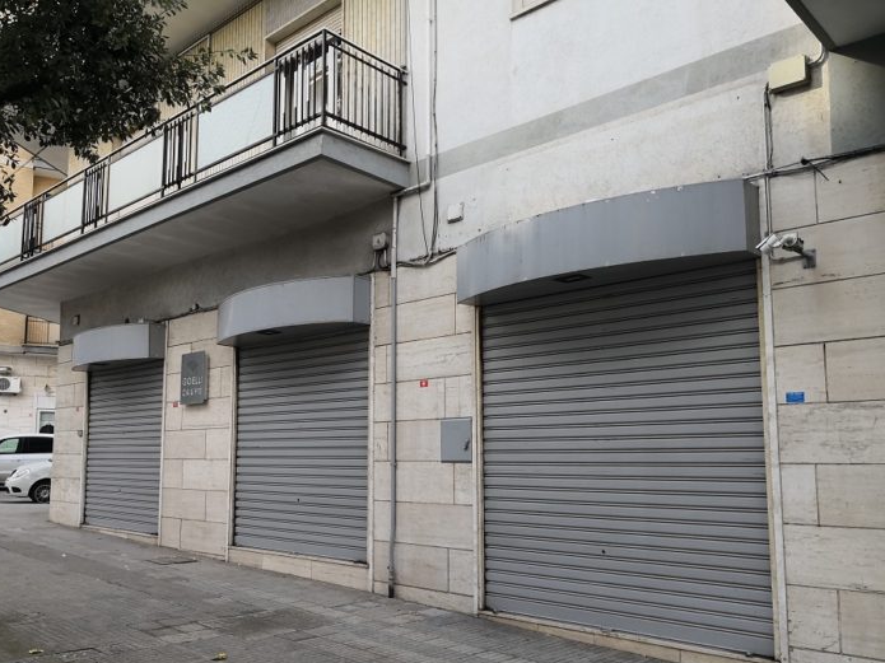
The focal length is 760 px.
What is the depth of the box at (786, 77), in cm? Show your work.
Edge pixels: (767, 81), (809, 69)
Real span ~ 31.9 cm
Span in the image = sqrt((809 - 767)**2 + (81 - 69)**2) = 44 px
Distance from the camera = focal length * real span / span in the image = 760 * 31.9 / 44 = 551.0 cm
